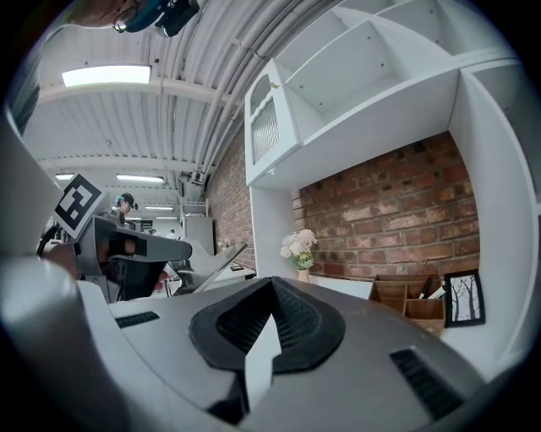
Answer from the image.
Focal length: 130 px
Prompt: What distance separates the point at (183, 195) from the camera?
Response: 368 cm

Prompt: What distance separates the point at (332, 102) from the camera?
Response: 43 cm

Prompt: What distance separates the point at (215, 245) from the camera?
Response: 236 cm

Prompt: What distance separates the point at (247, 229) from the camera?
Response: 126 cm

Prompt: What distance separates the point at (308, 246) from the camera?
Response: 45 cm

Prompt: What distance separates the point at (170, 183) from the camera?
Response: 320 cm

